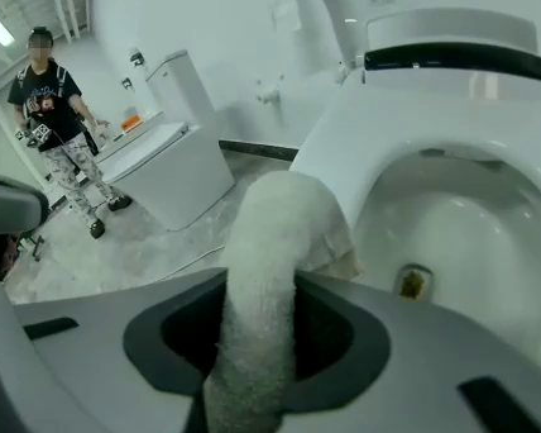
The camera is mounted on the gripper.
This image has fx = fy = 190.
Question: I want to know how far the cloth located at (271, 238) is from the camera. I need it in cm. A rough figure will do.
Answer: 9 centimetres, roughly.

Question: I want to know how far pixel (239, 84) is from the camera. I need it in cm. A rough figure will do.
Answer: 81 centimetres, roughly.

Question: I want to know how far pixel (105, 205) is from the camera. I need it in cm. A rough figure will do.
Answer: 148 centimetres, roughly.

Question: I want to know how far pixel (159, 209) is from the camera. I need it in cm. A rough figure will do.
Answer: 80 centimetres, roughly.

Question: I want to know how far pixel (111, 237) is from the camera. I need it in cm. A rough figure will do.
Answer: 110 centimetres, roughly.

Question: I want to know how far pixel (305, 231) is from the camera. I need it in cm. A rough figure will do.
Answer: 10 centimetres, roughly.

